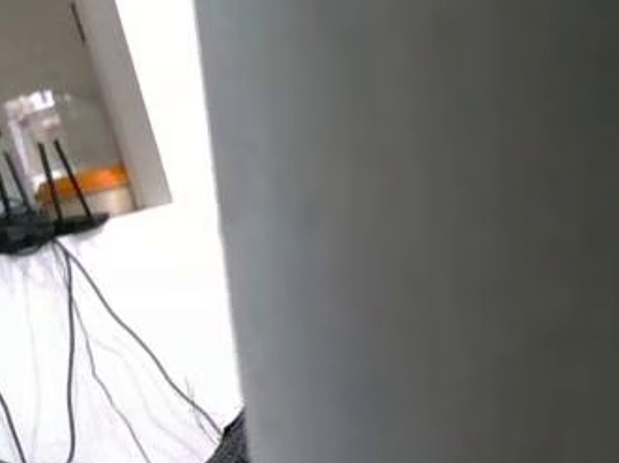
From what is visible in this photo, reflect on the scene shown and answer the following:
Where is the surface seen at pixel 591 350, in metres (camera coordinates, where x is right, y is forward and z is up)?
(0.014, 0.037, -0.006)

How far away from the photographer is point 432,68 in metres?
0.038

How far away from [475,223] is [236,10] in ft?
0.054

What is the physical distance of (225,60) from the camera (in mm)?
42

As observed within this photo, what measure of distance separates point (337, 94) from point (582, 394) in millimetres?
20

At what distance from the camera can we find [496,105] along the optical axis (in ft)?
0.121

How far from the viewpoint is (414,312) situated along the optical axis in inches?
1.62

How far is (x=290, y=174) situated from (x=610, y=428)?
0.022 m

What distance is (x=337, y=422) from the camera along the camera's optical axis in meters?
0.046

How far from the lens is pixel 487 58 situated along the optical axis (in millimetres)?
36

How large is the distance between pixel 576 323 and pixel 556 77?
12mm

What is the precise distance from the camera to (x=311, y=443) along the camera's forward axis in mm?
48

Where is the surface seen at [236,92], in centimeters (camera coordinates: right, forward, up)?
(-0.4, 4.2, 0.7)

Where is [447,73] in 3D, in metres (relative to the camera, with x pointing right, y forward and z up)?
(0.007, 0.037, 0.008)

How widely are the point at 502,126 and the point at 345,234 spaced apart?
0.010 m

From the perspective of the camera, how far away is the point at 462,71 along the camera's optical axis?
0.037 m

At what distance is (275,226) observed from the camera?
4.3 centimetres
